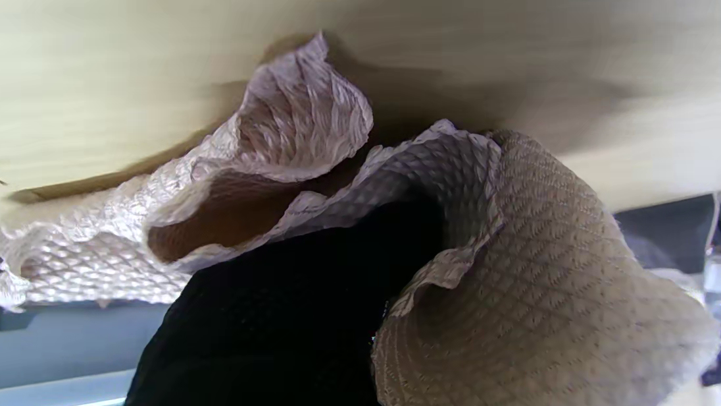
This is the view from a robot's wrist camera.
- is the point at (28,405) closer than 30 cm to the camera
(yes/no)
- Yes.
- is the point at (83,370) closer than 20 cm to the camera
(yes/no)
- Yes.
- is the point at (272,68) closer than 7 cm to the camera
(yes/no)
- Yes.
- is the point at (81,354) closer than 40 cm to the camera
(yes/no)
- Yes.
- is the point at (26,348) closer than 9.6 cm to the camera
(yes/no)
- No.
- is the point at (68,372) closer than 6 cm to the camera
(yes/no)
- No.
